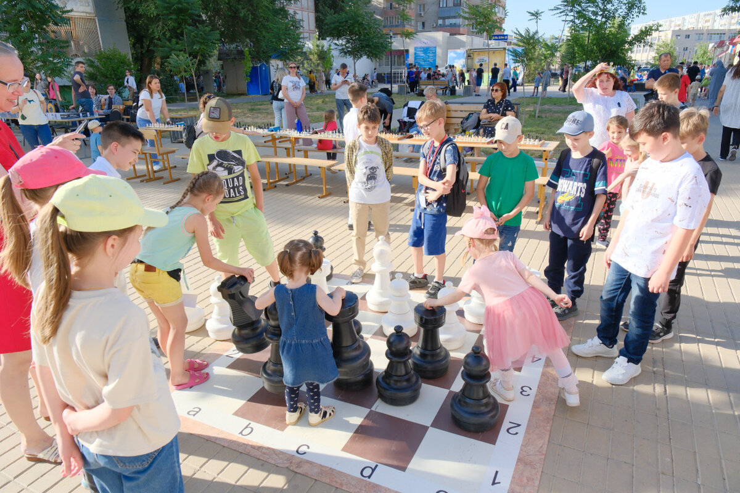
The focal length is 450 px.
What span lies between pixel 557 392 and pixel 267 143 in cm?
853

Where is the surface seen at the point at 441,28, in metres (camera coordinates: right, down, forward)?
(9.30, -28.47, 58.66)

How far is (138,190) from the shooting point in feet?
25.7

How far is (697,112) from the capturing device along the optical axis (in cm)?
295

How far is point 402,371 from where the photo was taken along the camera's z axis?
256 cm

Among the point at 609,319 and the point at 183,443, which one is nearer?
the point at 183,443

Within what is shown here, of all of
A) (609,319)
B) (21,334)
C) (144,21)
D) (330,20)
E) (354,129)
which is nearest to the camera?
(21,334)

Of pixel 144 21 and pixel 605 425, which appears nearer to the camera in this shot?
pixel 605 425

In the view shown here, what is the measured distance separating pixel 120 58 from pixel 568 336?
23149mm

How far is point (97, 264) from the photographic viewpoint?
4.35 feet

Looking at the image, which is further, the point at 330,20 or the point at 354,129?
the point at 330,20

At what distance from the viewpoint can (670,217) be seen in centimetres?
245

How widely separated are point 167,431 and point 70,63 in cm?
2121

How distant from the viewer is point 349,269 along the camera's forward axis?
452 centimetres

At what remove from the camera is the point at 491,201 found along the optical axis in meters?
3.61

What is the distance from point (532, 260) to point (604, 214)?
107 cm

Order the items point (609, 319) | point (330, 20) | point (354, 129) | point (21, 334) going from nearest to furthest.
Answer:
point (21, 334)
point (609, 319)
point (354, 129)
point (330, 20)

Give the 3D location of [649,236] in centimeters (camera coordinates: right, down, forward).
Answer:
(157, -6, 253)

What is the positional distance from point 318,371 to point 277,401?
0.52m

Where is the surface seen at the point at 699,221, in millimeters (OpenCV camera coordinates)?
(1711, -130, 2332)

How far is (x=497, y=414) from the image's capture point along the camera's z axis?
2375 mm

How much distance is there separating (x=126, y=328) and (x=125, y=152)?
216 centimetres

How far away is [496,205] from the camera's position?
11.7ft
